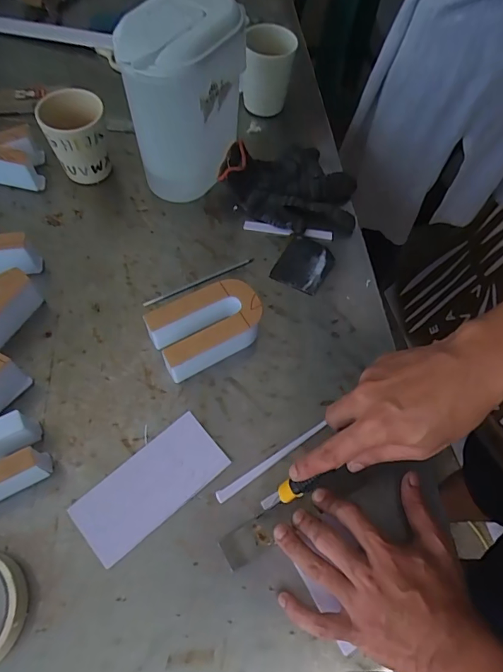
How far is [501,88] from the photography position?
1.915 ft

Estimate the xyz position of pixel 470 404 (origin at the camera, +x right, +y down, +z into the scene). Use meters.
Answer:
(0.148, 0.047, 0.298)

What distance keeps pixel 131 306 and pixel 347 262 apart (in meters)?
0.261

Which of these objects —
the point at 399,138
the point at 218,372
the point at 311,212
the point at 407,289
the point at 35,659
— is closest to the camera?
the point at 35,659

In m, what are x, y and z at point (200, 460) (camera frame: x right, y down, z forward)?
(-0.047, 0.116, 0.411)

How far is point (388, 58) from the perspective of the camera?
632 millimetres

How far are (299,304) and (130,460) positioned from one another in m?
0.243

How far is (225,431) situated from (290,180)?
0.329 meters

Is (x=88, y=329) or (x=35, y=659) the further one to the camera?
(x=88, y=329)

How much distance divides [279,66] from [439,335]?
35.84 inches

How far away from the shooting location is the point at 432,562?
13.84 inches

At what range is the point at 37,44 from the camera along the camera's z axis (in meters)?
0.708

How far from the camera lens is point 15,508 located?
39.0cm

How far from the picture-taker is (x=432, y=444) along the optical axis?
31.2cm

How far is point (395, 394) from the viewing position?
1.038ft

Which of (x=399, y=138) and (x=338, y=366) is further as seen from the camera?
(x=399, y=138)

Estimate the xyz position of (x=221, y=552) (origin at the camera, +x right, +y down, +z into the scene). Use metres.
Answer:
(-0.026, 0.185, 0.376)

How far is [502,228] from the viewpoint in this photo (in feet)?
3.534

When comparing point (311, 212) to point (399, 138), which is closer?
point (311, 212)

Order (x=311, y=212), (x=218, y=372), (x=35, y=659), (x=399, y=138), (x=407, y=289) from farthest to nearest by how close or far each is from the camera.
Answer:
(x=407, y=289), (x=399, y=138), (x=311, y=212), (x=218, y=372), (x=35, y=659)

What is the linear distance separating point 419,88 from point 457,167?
0.477ft

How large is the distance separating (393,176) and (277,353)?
449mm

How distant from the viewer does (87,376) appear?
448 millimetres
